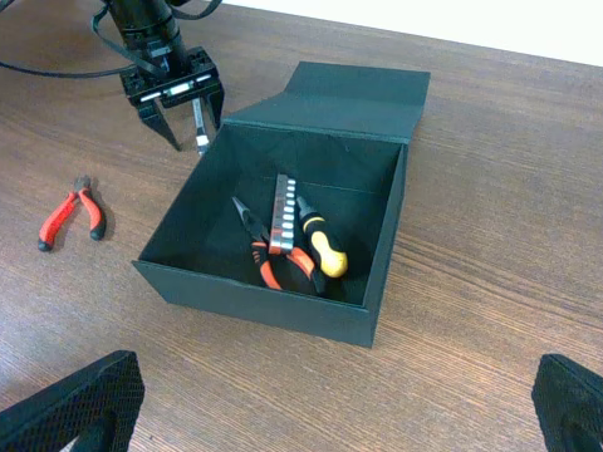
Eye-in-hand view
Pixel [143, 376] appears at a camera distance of 37 centimetres.
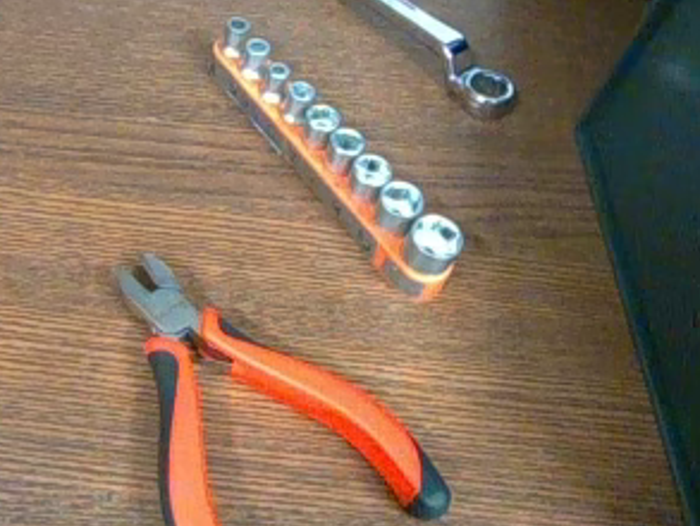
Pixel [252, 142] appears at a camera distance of 27 centimetres.
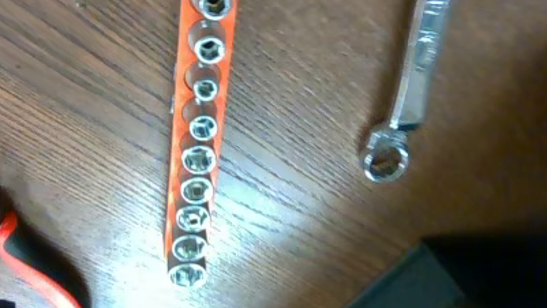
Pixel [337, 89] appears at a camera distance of 17 centimetres.
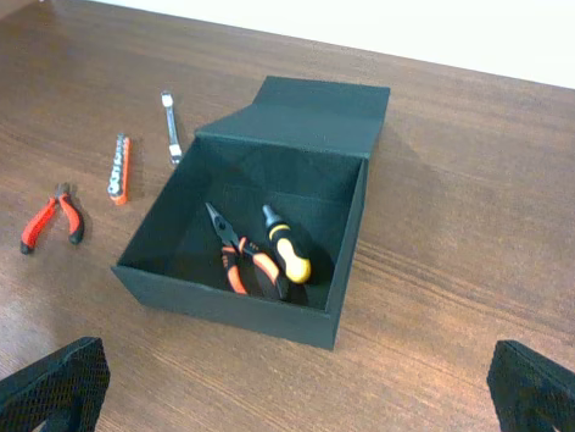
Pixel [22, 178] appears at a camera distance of 56 centimetres.
